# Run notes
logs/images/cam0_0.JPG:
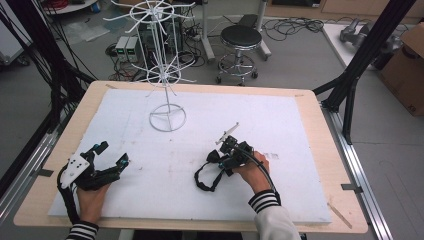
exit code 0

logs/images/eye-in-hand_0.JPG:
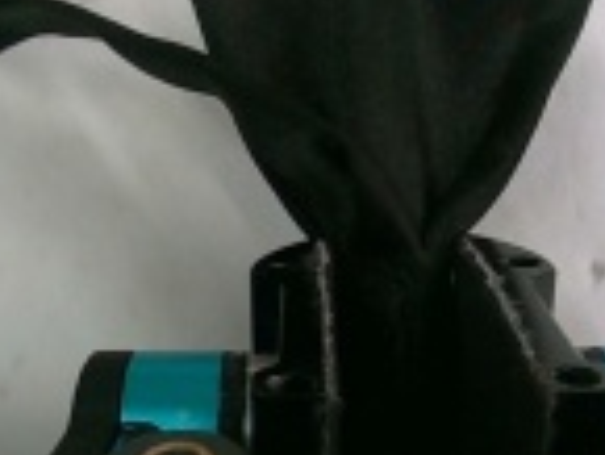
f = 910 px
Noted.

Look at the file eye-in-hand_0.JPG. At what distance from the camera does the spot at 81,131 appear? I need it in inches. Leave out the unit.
5.1

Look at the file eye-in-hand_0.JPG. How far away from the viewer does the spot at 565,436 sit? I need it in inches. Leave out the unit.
2.9

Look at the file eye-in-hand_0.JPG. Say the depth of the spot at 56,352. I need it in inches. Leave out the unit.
4.9

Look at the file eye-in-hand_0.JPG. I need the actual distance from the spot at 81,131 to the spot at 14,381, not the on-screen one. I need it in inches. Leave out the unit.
1.4

